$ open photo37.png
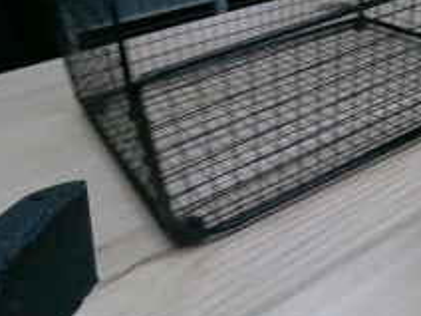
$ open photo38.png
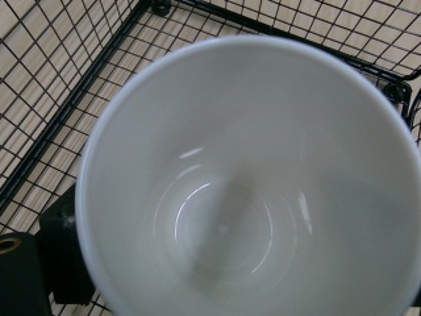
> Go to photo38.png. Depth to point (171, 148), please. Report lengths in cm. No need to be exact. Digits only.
9
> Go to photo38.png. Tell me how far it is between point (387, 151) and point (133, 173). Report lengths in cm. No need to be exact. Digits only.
6
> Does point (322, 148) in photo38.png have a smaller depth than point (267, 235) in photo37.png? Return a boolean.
True
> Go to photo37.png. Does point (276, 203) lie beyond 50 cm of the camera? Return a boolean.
False
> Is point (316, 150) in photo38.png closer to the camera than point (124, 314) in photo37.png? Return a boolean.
True
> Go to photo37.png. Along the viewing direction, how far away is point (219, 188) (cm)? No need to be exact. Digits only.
26
